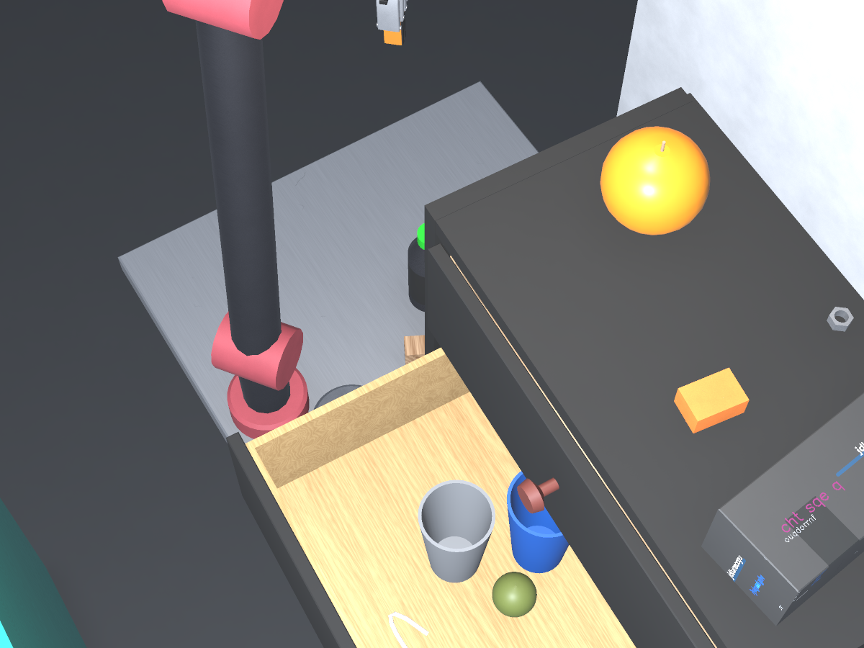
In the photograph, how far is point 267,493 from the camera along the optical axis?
1190mm

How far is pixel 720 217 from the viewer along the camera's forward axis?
44.54 inches

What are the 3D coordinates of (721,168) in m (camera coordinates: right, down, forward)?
(0.237, -0.127, 1.155)

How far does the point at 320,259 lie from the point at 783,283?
0.688 meters

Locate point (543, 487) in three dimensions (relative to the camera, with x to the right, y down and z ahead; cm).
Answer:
(8.7, 12.6, 109.7)

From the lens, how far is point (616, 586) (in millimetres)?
1078

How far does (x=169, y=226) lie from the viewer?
2505mm

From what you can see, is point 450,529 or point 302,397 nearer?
point 450,529

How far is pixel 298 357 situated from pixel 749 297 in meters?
0.537

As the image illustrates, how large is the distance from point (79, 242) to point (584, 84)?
0.976 metres

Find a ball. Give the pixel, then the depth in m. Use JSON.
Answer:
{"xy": [514, 594], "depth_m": 1.236}

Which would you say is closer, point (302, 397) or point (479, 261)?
point (479, 261)

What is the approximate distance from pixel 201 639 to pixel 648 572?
49.95 inches

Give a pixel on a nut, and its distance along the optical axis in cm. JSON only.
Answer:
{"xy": [842, 314], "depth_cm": 108.1}

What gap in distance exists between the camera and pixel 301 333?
4.745 ft

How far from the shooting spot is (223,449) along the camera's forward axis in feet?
7.501

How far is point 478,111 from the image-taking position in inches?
69.58

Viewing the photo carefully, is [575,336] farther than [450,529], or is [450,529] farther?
[450,529]

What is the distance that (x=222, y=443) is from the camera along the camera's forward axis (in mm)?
2291
